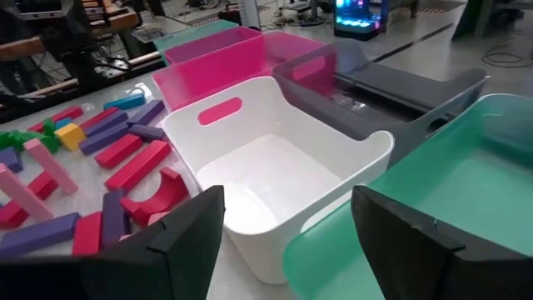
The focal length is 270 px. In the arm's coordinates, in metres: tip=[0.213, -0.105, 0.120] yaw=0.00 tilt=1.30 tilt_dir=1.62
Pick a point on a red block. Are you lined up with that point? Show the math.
Red block: pixel (128, 176)
Where the gripper would land if lowered vertically: below the picture
Gap right in the picture ≈ -0.196 m
Gap up in the picture ≈ 0.165 m
Picture right, in the arm's axes = (cos(yaw), sin(yaw)) = (cos(0.00), sin(0.00)) = (1.000, 0.000)
Picture up, in the arm's axes = (-sin(yaw), cos(yaw)) = (0.000, 1.000)
Move = gap right * picture right + gap up * picture up = -0.196 * (1.000, 0.000) + 0.165 * (0.000, 1.000) = (-0.196, 0.165) m
Goal = tip + move = (0.213, -0.105) + (-0.196, 0.165) = (0.017, 0.060) m
Distance to move = sqrt((-0.196)^2 + 0.165^2) = 0.256 m
Lined up (within 0.02 m)? 0.256 >= 0.02, so no
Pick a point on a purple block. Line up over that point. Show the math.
Purple block: pixel (43, 234)
Where the gripper would land if lowered vertically: below the picture
Gap right in the picture ≈ -0.261 m
Gap up in the picture ≈ 0.093 m
Picture right, in the arm's axes = (cos(yaw), sin(yaw)) = (cos(0.00), sin(0.00)) = (1.000, 0.000)
Picture up, in the arm's axes = (-sin(yaw), cos(yaw)) = (0.000, 1.000)
Move = gap right * picture right + gap up * picture up = -0.261 * (1.000, 0.000) + 0.093 * (0.000, 1.000) = (-0.261, 0.093) m
Goal = tip + move = (0.213, -0.105) + (-0.261, 0.093) = (-0.048, -0.012) m
Distance to move = sqrt((-0.261)^2 + 0.093^2) = 0.277 m
Already lined up (within 0.02 m)? 0.277 >= 0.02, so no
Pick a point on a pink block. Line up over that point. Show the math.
Pink block: pixel (37, 150)
Where the gripper would land if lowered vertically: below the picture
Gap right in the picture ≈ -0.290 m
Gap up in the picture ≈ 0.173 m
Picture right, in the arm's axes = (cos(yaw), sin(yaw)) = (cos(0.00), sin(0.00)) = (1.000, 0.000)
Picture up, in the arm's axes = (-sin(yaw), cos(yaw)) = (0.000, 1.000)
Move = gap right * picture right + gap up * picture up = -0.290 * (1.000, 0.000) + 0.173 * (0.000, 1.000) = (-0.290, 0.173) m
Goal = tip + move = (0.213, -0.105) + (-0.290, 0.173) = (-0.077, 0.068) m
Distance to move = sqrt((-0.290)^2 + 0.173^2) = 0.338 m
Already lined up (within 0.02 m)? 0.338 >= 0.02, so no
